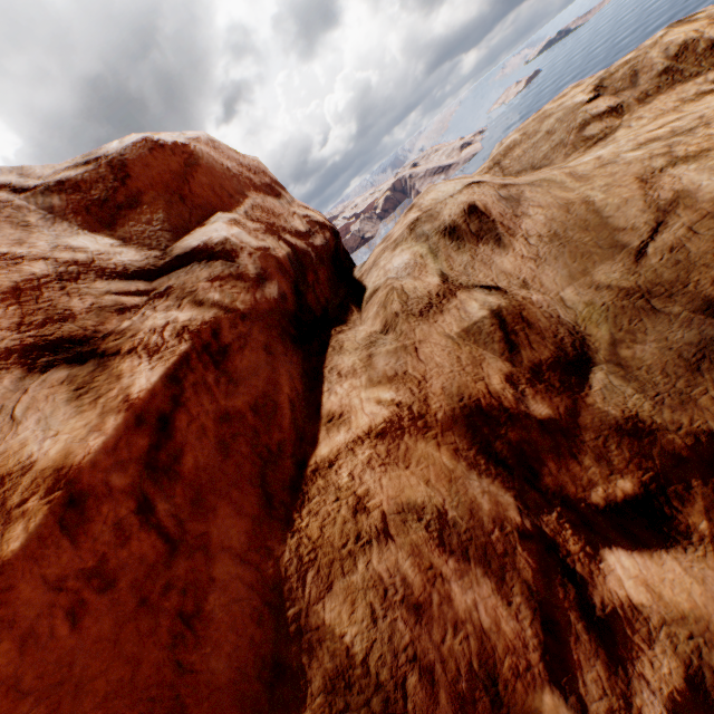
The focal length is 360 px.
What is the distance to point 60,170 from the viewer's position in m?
4.41

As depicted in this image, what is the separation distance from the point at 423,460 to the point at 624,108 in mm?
7103

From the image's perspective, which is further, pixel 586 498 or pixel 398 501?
pixel 586 498

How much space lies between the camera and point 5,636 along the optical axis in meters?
1.64

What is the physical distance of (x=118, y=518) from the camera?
6.78 feet

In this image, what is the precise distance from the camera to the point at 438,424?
125 inches

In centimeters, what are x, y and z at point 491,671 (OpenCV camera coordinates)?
(78, 183, 208)

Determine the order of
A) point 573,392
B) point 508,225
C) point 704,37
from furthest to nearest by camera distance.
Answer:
point 704,37
point 508,225
point 573,392

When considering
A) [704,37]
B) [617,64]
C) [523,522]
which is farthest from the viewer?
[617,64]

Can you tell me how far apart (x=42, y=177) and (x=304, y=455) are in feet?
15.2

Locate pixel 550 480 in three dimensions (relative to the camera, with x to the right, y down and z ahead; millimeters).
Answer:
(1666, 1061, 3072)

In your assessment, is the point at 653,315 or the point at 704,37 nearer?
the point at 653,315

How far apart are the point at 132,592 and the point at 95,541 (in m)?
0.35

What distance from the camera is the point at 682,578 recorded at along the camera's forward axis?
101 inches

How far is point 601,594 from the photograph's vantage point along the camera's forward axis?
2533 millimetres

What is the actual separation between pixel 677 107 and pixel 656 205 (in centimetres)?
276

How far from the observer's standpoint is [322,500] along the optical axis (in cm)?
267

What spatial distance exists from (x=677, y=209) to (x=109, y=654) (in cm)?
579

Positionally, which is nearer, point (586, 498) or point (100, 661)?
point (100, 661)

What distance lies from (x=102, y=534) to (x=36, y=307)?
1989mm

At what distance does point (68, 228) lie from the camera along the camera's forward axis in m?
3.84

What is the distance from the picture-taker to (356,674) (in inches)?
78.7

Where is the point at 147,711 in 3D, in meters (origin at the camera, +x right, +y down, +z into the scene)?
(-1.12, 1.90, 1.92)
